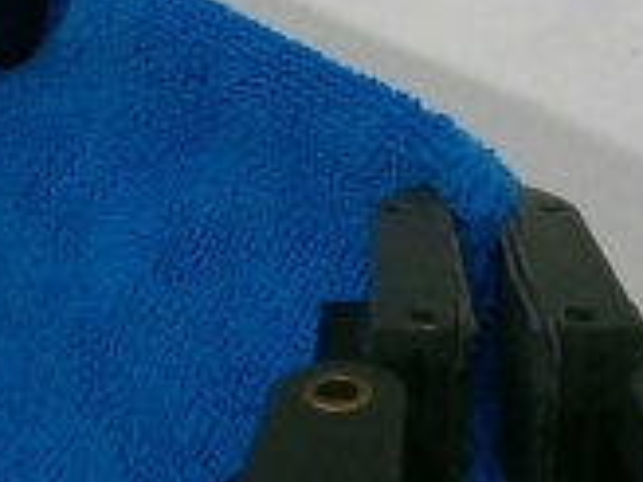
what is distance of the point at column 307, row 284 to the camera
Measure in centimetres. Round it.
12
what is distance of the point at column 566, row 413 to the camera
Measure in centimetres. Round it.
8
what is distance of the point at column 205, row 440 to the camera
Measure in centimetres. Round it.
13
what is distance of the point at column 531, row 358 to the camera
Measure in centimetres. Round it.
8
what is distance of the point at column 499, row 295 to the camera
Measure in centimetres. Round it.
9
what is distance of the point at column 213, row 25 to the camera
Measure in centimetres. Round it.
14
